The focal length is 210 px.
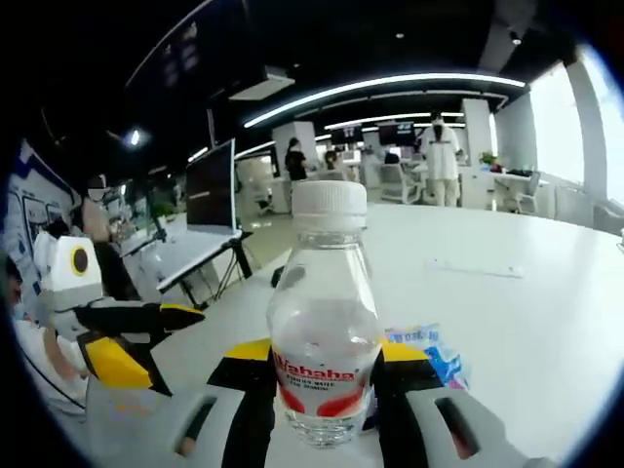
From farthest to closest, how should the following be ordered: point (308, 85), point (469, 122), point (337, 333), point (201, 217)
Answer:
point (469, 122)
point (308, 85)
point (201, 217)
point (337, 333)

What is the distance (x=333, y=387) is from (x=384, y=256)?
1.744 ft

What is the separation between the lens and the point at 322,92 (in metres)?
3.300

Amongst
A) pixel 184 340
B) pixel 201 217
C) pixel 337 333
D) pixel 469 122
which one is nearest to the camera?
pixel 337 333

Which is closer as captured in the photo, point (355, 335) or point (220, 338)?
point (355, 335)

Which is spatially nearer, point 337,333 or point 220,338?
point 337,333

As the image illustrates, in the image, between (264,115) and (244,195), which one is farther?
(244,195)

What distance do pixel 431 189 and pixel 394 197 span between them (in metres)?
0.552

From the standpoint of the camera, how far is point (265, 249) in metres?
2.699

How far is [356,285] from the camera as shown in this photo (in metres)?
0.075

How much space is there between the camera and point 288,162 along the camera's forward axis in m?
3.338

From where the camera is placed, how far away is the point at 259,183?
4.776 meters

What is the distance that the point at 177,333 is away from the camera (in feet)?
1.212

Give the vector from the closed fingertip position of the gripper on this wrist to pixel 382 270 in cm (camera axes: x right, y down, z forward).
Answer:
(14.4, 1.5, 38.3)

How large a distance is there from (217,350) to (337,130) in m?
3.725

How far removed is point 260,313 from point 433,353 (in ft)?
1.158

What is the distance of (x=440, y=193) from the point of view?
2378mm

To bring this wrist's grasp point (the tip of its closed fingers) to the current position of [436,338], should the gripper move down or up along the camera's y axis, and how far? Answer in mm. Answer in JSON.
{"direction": "down", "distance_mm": 95}

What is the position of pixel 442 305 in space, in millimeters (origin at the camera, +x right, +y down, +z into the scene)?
(240, 125, 349)

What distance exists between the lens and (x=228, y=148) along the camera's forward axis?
1.442 feet

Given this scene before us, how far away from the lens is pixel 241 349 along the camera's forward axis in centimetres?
8.5

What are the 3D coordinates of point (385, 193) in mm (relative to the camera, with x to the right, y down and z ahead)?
(896, -698, 2756)

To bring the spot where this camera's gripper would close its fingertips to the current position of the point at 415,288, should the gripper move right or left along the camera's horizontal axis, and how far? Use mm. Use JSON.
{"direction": "right", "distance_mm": 198}

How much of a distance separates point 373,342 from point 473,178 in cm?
340.4

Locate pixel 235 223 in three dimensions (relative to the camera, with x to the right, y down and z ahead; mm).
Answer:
(-212, -47, 473)

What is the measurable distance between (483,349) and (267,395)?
1.143 feet

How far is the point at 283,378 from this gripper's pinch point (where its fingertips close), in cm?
5.7
